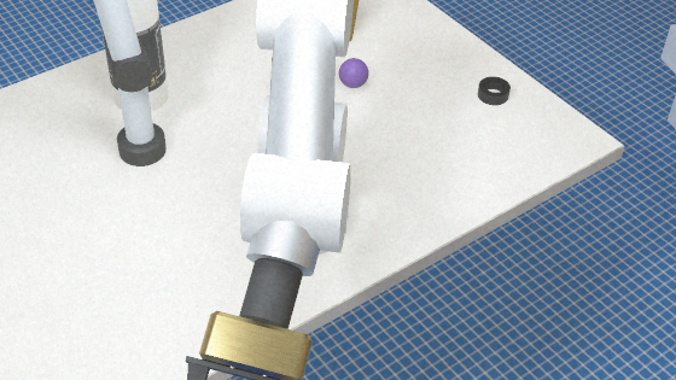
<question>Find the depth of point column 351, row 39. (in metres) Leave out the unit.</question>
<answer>1.78</answer>
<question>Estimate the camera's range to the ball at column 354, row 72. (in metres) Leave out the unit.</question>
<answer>1.65</answer>
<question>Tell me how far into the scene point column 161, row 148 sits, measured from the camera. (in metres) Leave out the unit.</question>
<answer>1.54</answer>
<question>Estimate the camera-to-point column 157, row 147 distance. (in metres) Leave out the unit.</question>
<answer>1.53</answer>
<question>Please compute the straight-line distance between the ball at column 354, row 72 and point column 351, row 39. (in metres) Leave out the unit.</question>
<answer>0.15</answer>
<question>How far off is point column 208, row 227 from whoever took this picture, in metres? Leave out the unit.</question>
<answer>1.45</answer>
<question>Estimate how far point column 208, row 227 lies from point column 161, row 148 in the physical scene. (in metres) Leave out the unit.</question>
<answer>0.16</answer>
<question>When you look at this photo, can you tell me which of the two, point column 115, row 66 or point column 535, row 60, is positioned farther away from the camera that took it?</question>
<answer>point column 535, row 60</answer>
